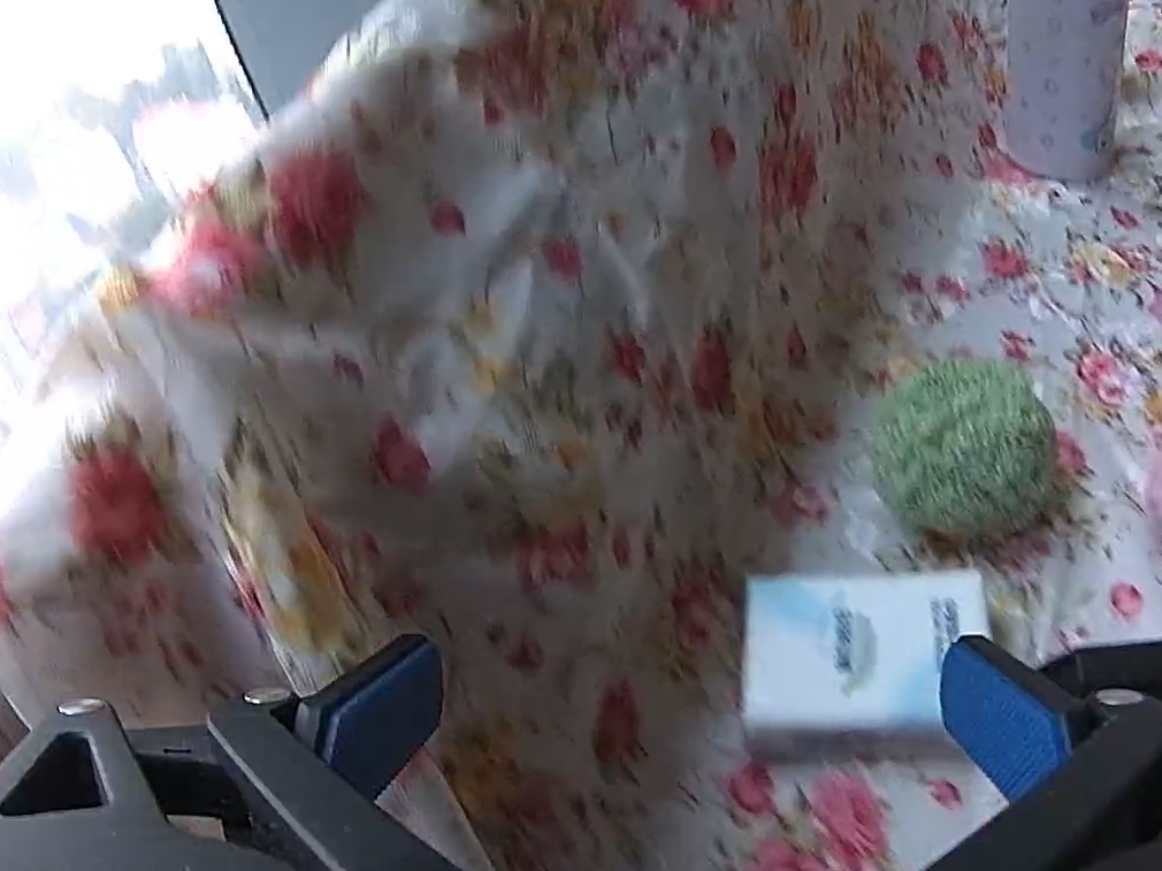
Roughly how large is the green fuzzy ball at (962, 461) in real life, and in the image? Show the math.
True span ≈ 5.8 cm
Edges: (962, 359), (962, 536)
Apparent span = 536 - 359 = 177 px
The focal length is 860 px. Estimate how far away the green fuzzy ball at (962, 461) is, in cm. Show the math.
Distance = focal length × true span / apparent span = 860 × 5.8 / 177 = 28.2 cm
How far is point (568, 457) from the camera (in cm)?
21.7
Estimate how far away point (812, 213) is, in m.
0.348
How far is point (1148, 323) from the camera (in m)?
0.346
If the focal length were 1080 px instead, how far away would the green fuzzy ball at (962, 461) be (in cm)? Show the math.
Distance = focal length × true span / apparent span = 1080 × 5.8 / 177 = 35.4 cm
